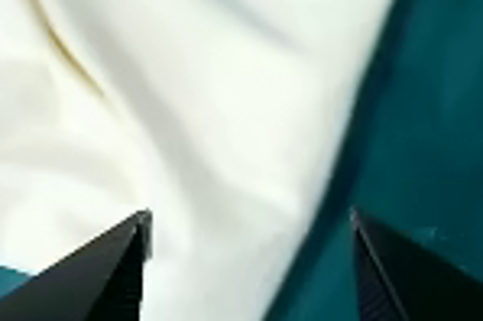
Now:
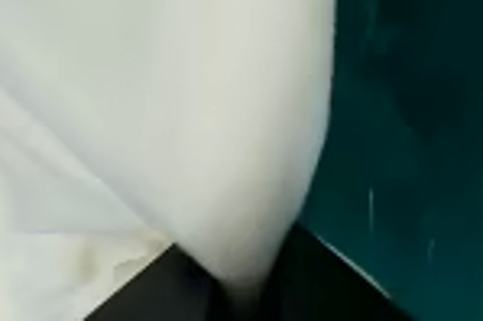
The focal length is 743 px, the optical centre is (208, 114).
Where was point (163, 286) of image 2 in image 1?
on the gripper
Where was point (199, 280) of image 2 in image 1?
on the gripper
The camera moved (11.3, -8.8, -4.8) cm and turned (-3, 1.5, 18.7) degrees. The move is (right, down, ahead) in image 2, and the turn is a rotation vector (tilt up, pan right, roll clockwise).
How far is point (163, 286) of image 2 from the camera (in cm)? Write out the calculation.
Match in image 1: it moves with the camera, so can't triangulate
Depth by eye ~ 12.4 cm
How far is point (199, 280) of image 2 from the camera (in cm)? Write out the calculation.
Match in image 1: it moves with the camera, so can't triangulate
Depth by eye ~ 12.8 cm
